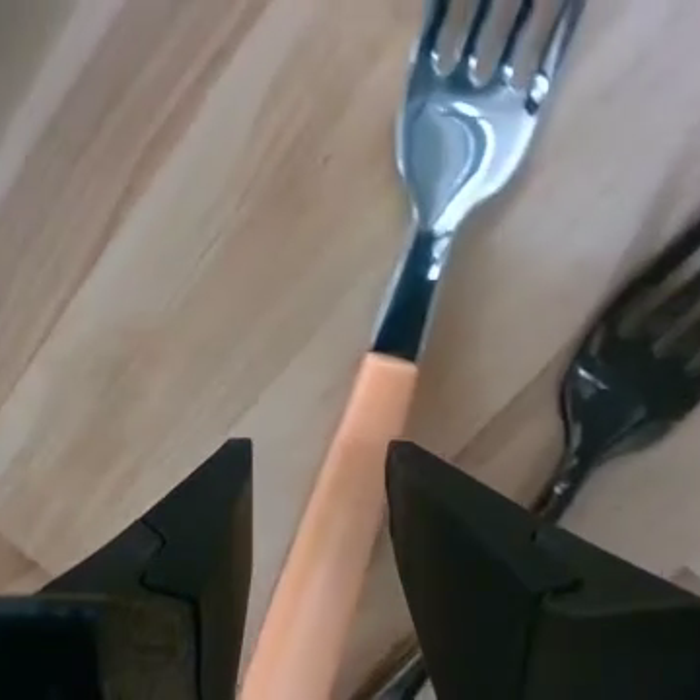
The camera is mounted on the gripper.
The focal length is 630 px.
<question>Which edge should a side-to-side scan start from, left or right, if the orange-handled fork at (467, 119) is meant to come ahead of the dark fork at (671, 337)?</question>
<answer>Left.</answer>
<question>Someone facing the camera is told to glance toward the dark fork at (671, 337). With 12 o'clock straight ahead, should they glance nearer 9 o'clock or 3 o'clock?</question>
<answer>9 o'clock.</answer>
